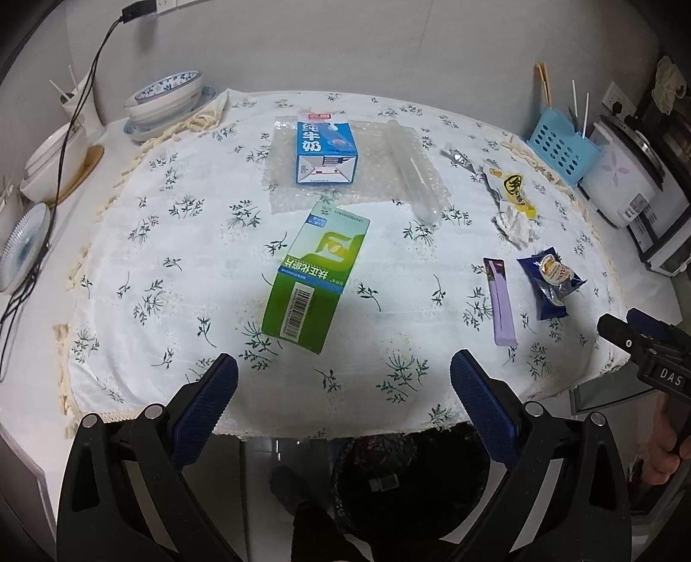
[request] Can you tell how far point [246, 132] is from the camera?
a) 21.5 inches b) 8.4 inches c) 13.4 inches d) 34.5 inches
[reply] c
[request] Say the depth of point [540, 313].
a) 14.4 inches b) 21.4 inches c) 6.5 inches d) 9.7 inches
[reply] d
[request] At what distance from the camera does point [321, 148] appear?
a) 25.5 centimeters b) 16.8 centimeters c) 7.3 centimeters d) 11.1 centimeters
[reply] a
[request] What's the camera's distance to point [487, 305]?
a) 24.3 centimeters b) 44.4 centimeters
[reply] a
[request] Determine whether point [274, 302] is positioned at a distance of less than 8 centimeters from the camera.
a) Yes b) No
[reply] b
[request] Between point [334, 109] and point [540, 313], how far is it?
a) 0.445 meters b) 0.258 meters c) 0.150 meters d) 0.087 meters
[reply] a
